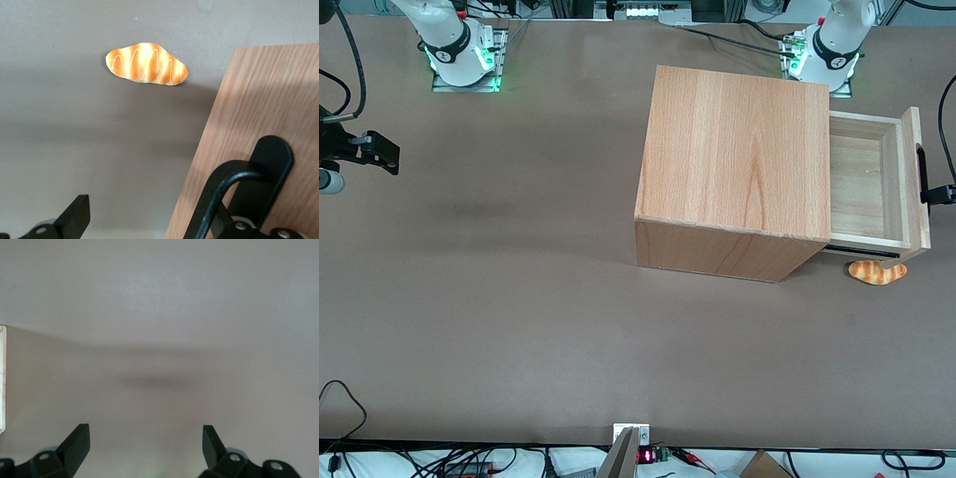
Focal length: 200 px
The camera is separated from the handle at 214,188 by 12.0 cm.
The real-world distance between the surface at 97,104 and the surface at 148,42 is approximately 13.6 cm.
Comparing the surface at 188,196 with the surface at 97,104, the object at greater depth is the surface at 97,104.
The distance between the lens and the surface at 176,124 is 38.8 cm.
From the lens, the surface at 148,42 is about 33.4 cm away.
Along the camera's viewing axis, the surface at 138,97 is 35.8 cm out.
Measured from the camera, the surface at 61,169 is 37.3 cm away.
